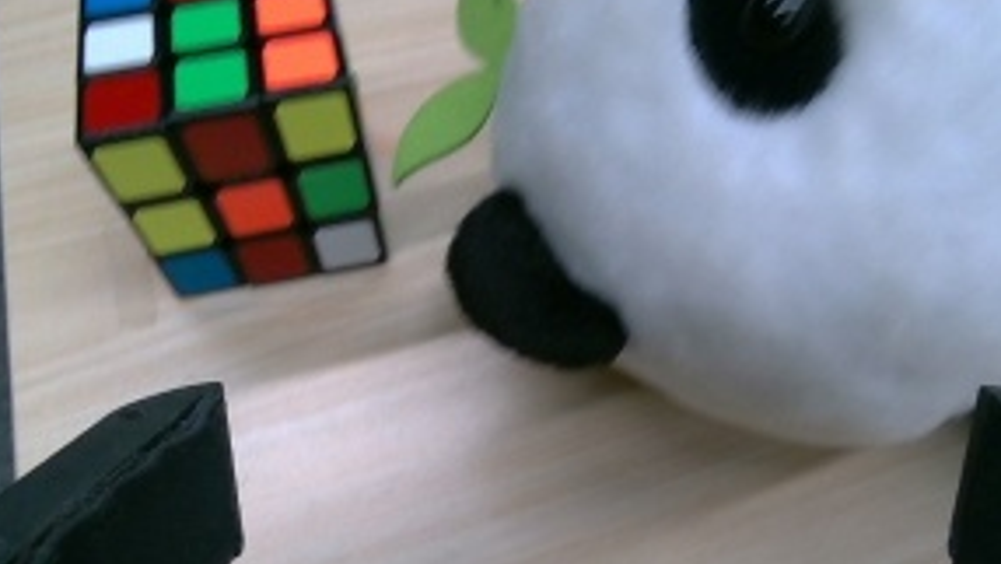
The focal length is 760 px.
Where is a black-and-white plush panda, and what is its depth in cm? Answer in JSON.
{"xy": [883, 173], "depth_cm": 10.4}
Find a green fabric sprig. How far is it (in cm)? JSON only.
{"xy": [449, 120], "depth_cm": 20.6}
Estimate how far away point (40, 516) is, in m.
0.06
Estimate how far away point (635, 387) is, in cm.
18.6
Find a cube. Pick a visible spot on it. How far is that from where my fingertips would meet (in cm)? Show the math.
Where the fingertips would meet: pixel (594, 418), depth ≈ 11.2 cm
Cube: pixel (218, 110), depth ≈ 15.0 cm
Ahead = object depth − fingertip depth = 15.0 − 11.2 = 3.8 cm
Right of the fingertips ≈ -7.1 cm
Down from the fingertips ≈ -5.9 cm
Distance = √(ahead² + right² + down²) = √(3.8² + (-7.1)² + (-5.9)²) = 10.0 cm
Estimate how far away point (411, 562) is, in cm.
16.5
